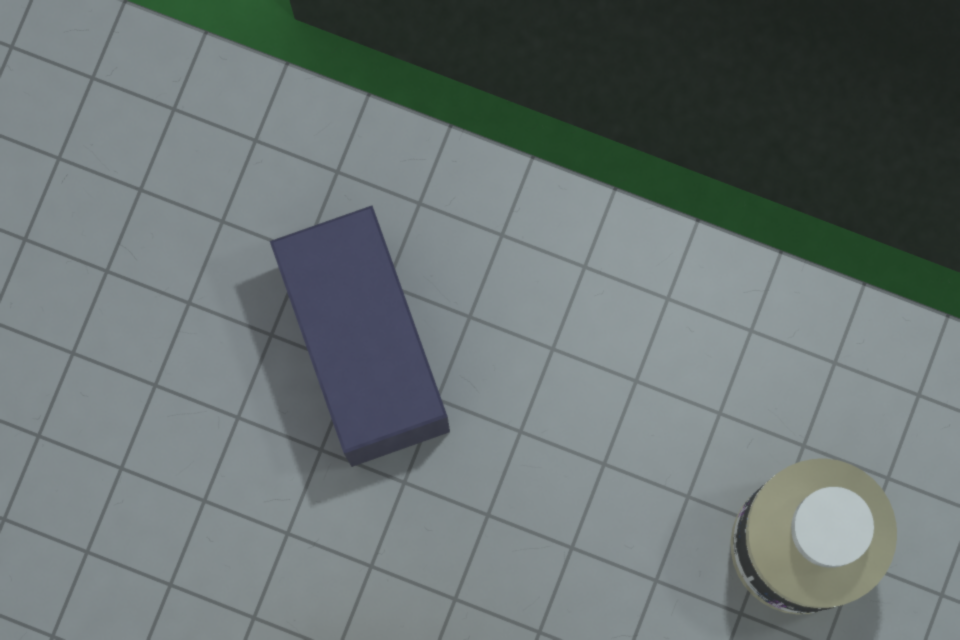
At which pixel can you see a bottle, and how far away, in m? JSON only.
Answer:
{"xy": [814, 537], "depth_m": 1.046}

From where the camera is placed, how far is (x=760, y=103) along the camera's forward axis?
1865 millimetres

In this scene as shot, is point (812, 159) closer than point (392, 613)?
No

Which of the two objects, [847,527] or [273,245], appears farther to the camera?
[273,245]

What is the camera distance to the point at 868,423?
3.847 ft

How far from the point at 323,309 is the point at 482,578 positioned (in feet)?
0.457

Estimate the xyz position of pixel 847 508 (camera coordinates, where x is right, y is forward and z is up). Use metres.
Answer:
(0.140, 1.047, -0.072)

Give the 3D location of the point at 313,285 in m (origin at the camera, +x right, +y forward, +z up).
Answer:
(-0.067, 1.117, 0.014)

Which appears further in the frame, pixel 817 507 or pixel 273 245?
pixel 273 245

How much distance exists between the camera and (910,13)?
5.059 ft

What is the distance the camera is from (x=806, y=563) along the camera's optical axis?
1061 millimetres

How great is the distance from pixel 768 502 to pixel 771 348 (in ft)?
0.382

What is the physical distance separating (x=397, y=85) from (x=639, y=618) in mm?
1053

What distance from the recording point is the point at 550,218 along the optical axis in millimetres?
1186

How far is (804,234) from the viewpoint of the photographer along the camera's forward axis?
2141 mm

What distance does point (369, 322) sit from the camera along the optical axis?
1115 mm

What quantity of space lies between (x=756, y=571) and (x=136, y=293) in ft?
0.964

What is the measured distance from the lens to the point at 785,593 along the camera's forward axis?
107.8 centimetres
